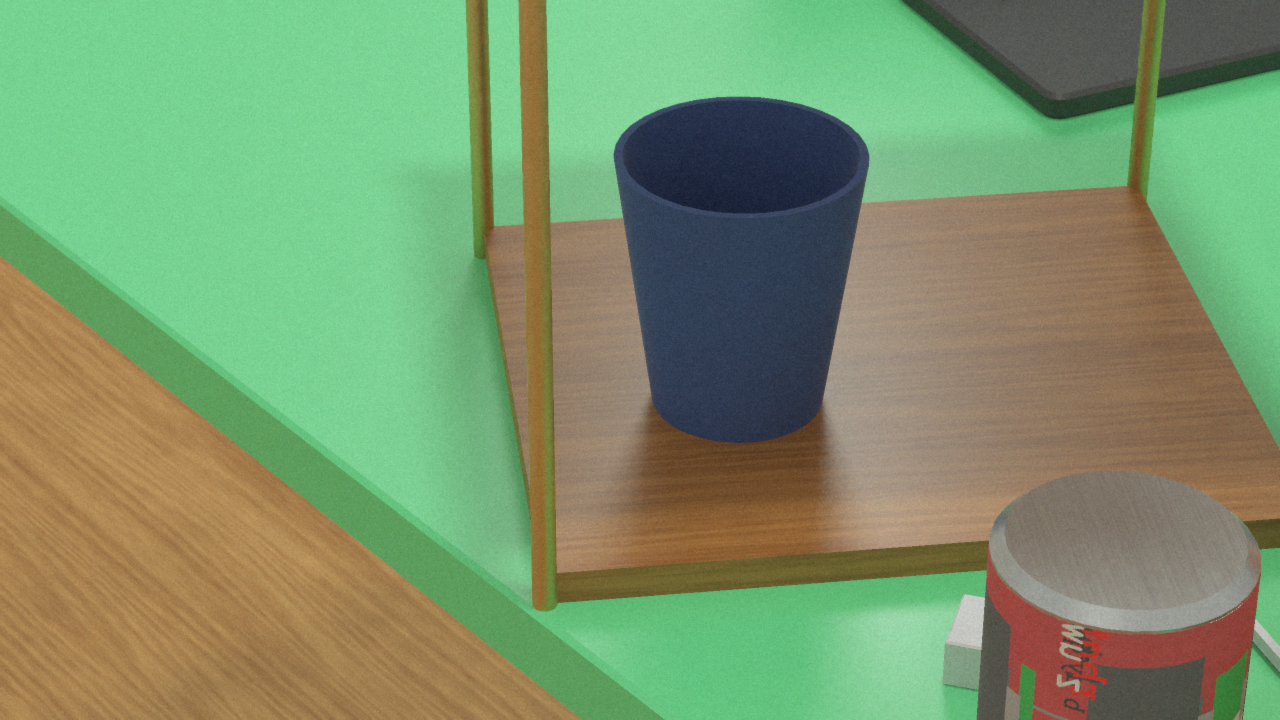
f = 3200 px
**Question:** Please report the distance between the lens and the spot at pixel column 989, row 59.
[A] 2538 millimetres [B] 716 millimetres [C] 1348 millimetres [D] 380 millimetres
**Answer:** C

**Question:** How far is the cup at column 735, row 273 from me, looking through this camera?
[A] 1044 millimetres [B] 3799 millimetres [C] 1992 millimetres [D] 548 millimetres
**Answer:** A

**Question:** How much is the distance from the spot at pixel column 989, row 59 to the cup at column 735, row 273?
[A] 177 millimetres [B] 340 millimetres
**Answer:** B

